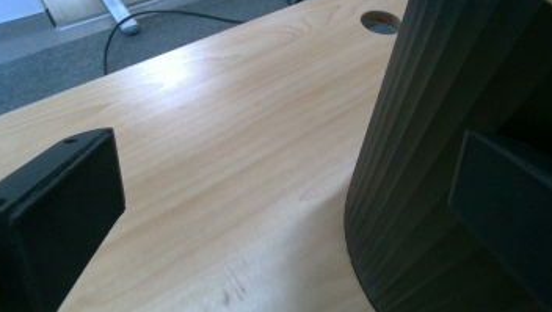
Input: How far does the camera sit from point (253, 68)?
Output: 340 mm
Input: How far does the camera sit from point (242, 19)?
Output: 1499 mm
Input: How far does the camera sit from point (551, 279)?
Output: 65 mm
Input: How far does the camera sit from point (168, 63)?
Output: 338 mm
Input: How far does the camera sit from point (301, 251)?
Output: 231 mm
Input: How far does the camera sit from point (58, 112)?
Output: 293 mm
